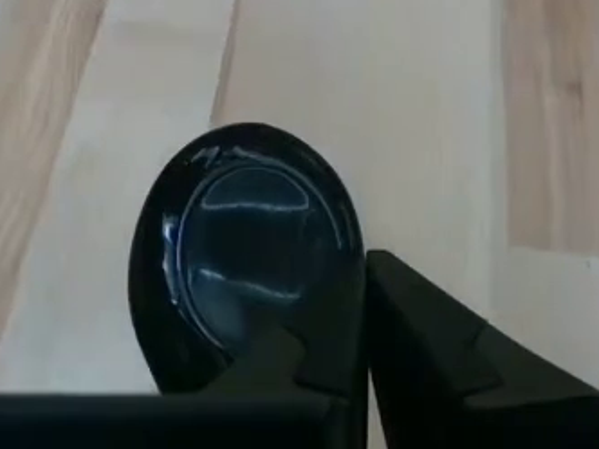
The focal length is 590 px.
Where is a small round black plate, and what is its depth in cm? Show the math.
Position in the image: (246, 237)
Endpoints: (132, 317), (324, 161)
Span in pixels = sqrt((324 - 132)^2 + (317 - 161)^2) = 247 px
Actual span: about 5.1 cm
Depth = focal length * actual span / span in pixels = 590 * 5.1 / 247 = 12.2 cm
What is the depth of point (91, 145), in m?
0.182
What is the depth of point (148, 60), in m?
0.194
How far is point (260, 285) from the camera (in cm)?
11.6
